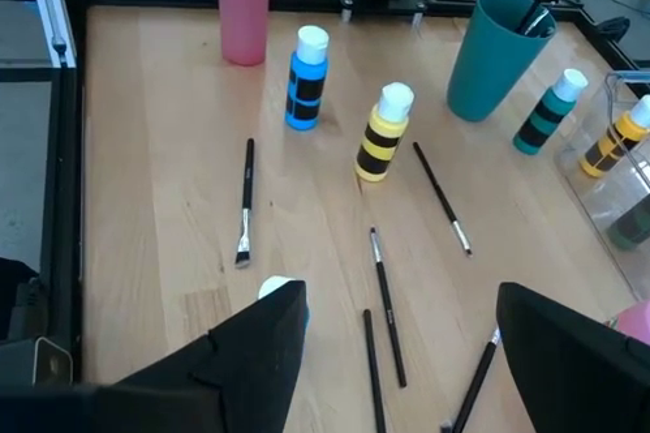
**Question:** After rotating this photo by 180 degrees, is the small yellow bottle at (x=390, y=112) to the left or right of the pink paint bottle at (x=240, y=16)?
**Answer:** Left.

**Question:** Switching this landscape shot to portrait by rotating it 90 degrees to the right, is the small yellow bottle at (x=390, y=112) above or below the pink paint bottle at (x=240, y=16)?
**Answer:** Below.

